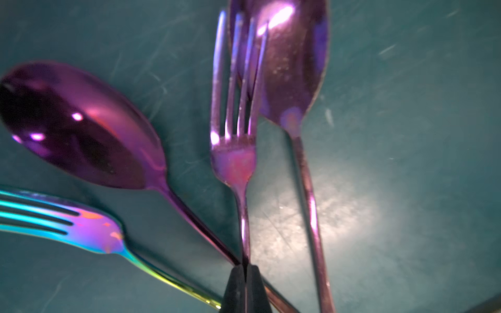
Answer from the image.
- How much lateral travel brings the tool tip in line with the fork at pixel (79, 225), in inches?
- 3.3 inches left
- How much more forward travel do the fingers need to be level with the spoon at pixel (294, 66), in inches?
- 0.9 inches
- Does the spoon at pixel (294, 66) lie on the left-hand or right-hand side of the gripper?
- right
